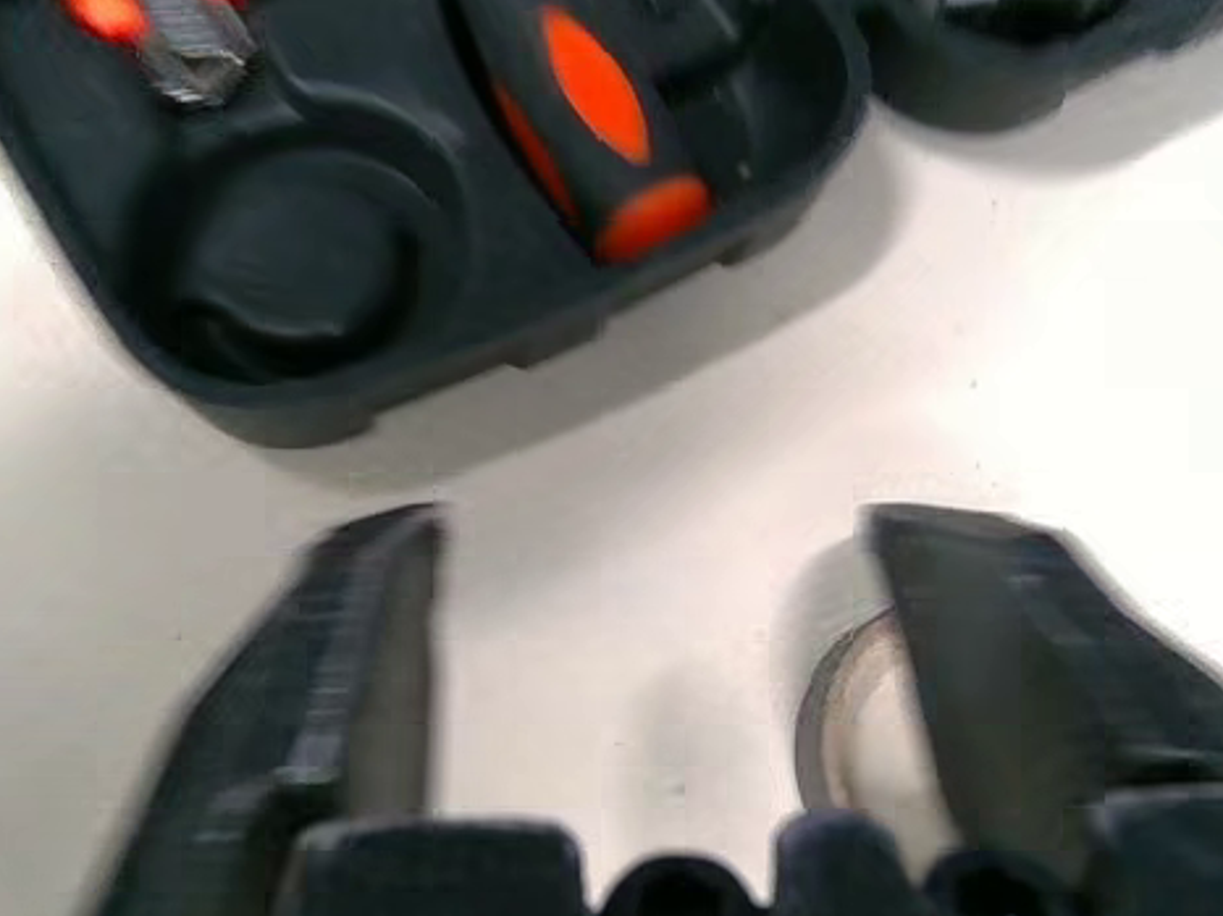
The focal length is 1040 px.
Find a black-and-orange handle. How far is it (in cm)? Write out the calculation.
Position in the image: (576, 80)
Edges: (491, 89), (594, 31)
Span in the image = √((594 - 491)² + (89 - 31)²) = 118 px
True span ≈ 2.2 cm
Distance from the camera = focal length × true span / span in the image = 1040 × 2.2 / 118 = 19.4 cm
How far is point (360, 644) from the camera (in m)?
0.072
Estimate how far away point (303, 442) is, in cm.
17.1
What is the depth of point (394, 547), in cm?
8.7
